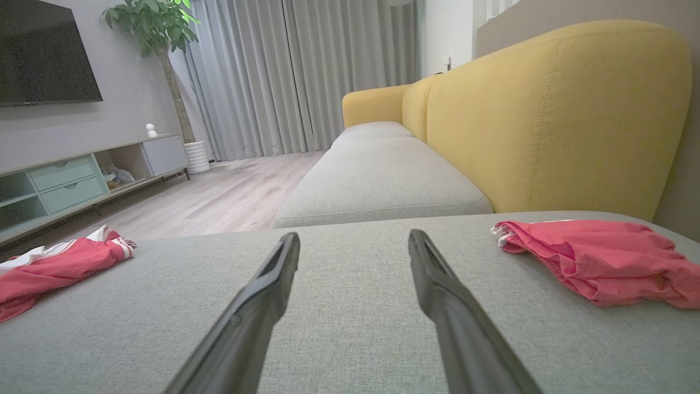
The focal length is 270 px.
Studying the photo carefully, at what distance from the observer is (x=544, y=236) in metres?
0.28

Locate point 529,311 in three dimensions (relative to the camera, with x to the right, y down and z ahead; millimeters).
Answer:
(167, 86, 249)

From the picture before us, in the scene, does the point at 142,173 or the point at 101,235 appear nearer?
the point at 101,235

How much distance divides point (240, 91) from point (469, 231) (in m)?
3.90

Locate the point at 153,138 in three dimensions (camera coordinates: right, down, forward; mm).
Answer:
(-1815, -742, 2448)

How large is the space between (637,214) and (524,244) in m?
0.48

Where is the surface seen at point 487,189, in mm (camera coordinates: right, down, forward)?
(361, -78, 711)

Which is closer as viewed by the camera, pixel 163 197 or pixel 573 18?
pixel 573 18

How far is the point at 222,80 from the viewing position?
3.48 m

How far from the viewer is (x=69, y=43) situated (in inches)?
77.50

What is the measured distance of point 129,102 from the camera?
2.59m

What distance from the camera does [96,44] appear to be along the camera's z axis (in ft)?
7.43

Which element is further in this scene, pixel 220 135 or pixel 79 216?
pixel 220 135

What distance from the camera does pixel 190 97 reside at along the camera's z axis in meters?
3.48

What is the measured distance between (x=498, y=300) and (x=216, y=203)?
209.9 centimetres

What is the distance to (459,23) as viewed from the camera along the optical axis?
1.74 m

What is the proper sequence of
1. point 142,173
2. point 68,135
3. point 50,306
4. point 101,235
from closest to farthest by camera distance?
1. point 50,306
2. point 101,235
3. point 68,135
4. point 142,173

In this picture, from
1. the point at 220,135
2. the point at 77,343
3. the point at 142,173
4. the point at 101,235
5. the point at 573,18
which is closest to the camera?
the point at 77,343

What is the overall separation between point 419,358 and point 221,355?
197mm

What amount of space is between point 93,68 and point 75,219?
132.0cm

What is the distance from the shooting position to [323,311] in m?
0.28

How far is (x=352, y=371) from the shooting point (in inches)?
8.51

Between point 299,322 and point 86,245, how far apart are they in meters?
0.46
